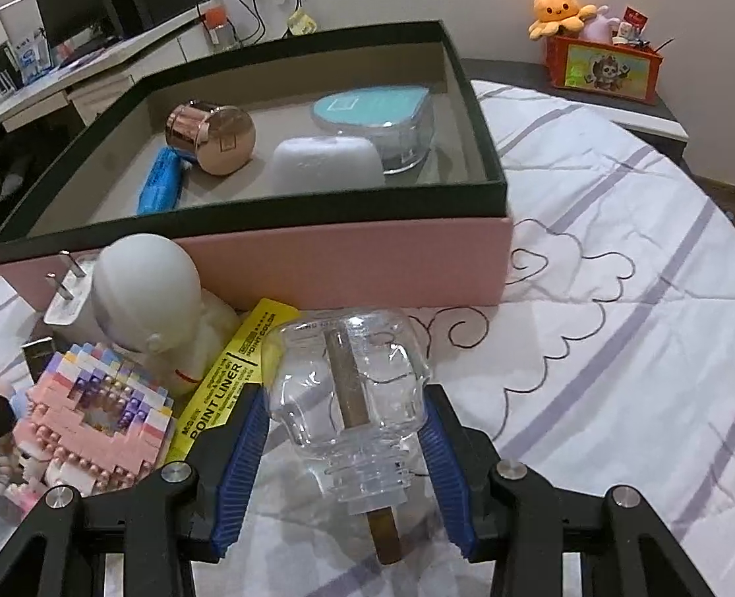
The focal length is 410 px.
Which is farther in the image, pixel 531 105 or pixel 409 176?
pixel 531 105

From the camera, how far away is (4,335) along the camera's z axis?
0.624ft

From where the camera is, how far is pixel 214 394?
0.464 ft

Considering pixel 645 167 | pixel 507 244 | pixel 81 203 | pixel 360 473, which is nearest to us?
pixel 360 473

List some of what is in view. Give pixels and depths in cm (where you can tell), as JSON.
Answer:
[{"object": "pink box", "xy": [348, 263], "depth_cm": 15.0}, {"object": "bedsheet", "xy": [644, 369], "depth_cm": 13.0}, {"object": "pink brick model", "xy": [97, 408], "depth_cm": 10.8}, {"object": "yellow marker pack", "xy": [233, 381]}, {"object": "clear skull-shaped bottle", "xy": [348, 381]}]

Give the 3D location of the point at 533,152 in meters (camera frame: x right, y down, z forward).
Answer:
(0.102, -0.088, 0.223)

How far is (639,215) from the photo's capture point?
17.9 cm

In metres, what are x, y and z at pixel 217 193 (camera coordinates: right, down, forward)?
(-0.093, -0.066, 0.236)

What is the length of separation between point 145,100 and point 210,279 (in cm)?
26.9

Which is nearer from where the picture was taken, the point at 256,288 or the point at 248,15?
the point at 256,288

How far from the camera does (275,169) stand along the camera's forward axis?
0.156 metres

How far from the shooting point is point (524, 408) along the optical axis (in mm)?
132

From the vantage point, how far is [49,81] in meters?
0.968

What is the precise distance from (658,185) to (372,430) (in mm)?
222

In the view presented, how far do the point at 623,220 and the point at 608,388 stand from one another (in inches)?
3.89

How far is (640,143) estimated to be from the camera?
22.2 cm

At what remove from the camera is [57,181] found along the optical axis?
21.6cm

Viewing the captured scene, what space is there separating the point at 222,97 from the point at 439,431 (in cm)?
33.7
